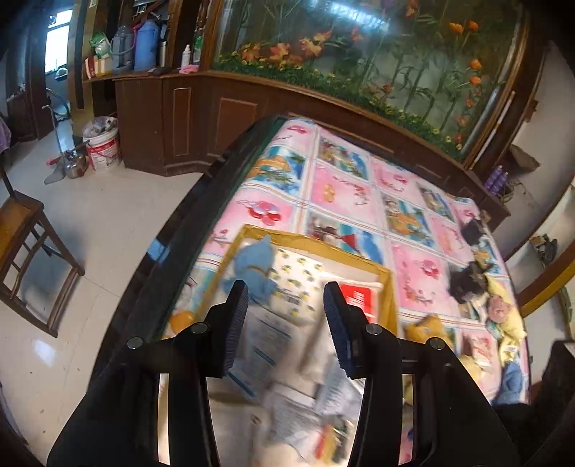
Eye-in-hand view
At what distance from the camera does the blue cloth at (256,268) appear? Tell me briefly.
The estimated depth of the blue cloth at (256,268) from the camera is 20.0 cm.

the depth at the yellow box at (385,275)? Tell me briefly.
Along the camera's viewing axis, the yellow box at (385,275) is 24.0 cm out.

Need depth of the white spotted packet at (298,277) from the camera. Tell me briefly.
Along the camera's viewing axis, the white spotted packet at (298,277) is 22.2 cm out.

